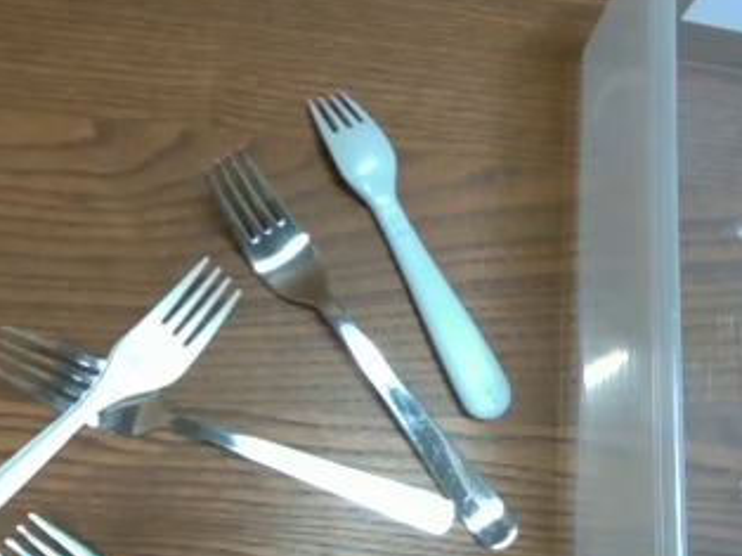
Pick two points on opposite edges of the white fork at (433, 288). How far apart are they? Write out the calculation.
Physical span ≈ 15.7 cm
Edges: (332, 97), (500, 414)
Span in the image = √((500 − 332)² + (414 − 97)²) = 359 px
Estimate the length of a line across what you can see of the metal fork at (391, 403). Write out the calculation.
Physical span ≈ 19.9 cm
Edges: (216, 163), (498, 549)
Span in the image = √((498 − 216)² + (549 − 163)²) = 478 px
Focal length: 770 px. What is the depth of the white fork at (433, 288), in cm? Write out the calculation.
Depth = focal length × physical span ÷ span in the image = 770 × 15.7 ÷ 359 = 33.7 cm
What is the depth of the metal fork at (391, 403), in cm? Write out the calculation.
Depth = focal length × physical span ÷ span in the image = 770 × 19.9 ÷ 478 = 32.1 cm
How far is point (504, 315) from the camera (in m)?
0.33
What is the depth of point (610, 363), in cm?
28.5
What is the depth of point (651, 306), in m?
0.24
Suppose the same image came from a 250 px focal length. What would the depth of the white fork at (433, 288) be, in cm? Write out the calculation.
Depth = focal length × physical span ÷ span in the image = 250 × 15.7 ÷ 359 = 10.9 cm
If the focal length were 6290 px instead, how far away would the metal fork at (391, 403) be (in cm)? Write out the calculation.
Depth = focal length × physical span ÷ span in the image = 6290 × 19.9 ÷ 478 = 261.9 cm
